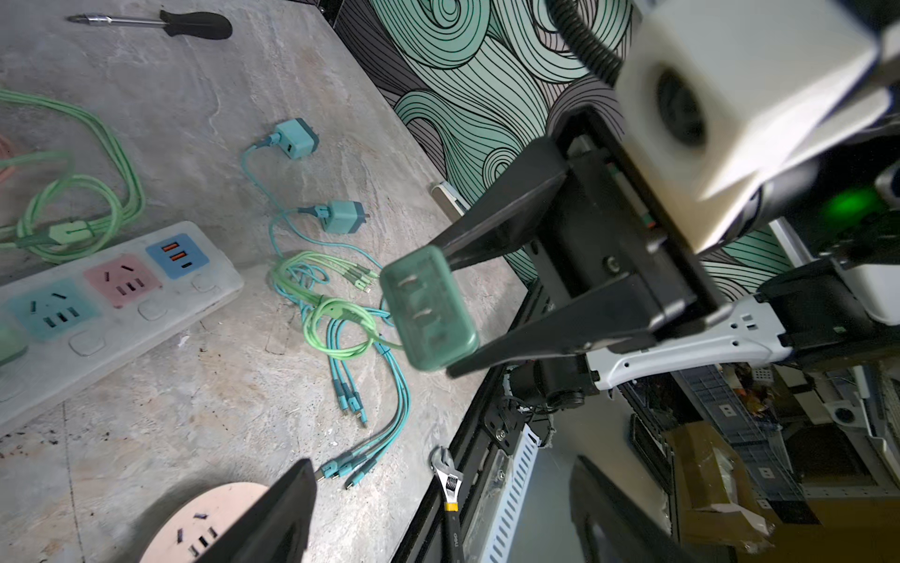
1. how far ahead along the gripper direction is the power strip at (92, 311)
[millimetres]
147 mm along the approach axis.
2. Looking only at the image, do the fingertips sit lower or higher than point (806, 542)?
In the image, the fingertips appear higher than point (806, 542).
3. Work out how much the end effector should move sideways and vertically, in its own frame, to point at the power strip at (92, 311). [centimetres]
It's 26.1 cm to the left and 3.2 cm down.
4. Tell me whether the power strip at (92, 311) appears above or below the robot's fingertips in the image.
The power strip at (92, 311) appears above the robot's fingertips in the image.
